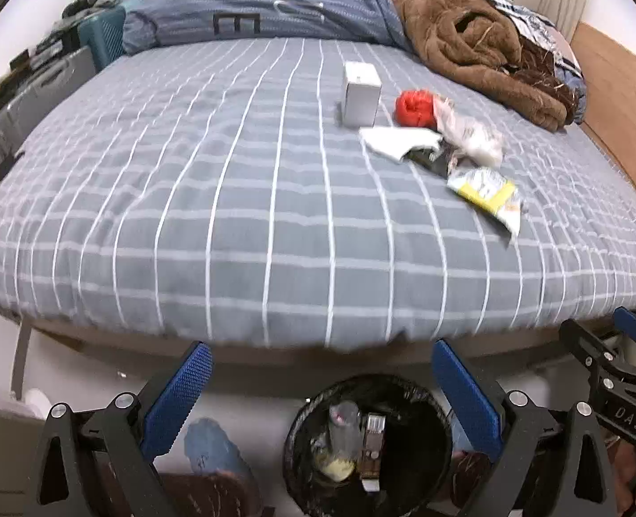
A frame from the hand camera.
Q1. Give the range difference of pixel (336, 93) relative to pixel (154, 278).
A: 8 cm
B: 18 cm
A1. B

Q2. Which is at less depth: pixel (367, 167) or pixel (318, 97)?
A: pixel (367, 167)
B: pixel (318, 97)
A2. A

Q3. distance pixel (463, 458) and pixel (146, 84)
A: 106 cm
B: 200 cm
A3. A

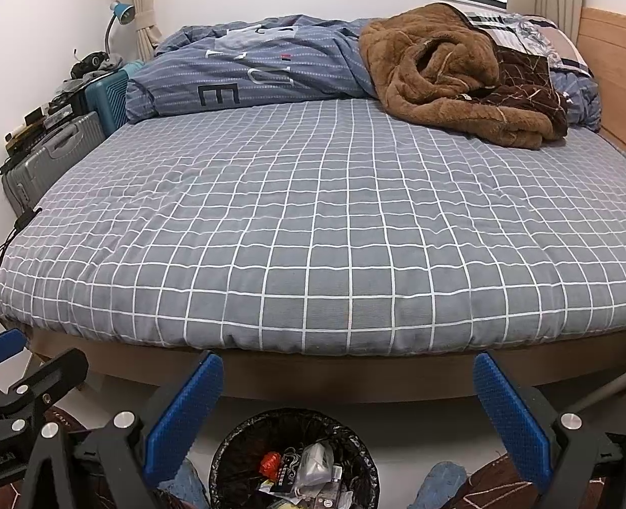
Q4. Give the range difference of pixel (194, 54) relative to pixel (297, 282).
A: 89 cm
B: 37 cm
C: 57 cm
D: 24 cm
A4. C

Q5. Which is at less depth: pixel (167, 45) or pixel (314, 127)?
A: pixel (167, 45)
B: pixel (314, 127)
A5. B

Q6. distance pixel (515, 55) and pixel (297, 282)
A: 198 cm
B: 113 cm
A6. B

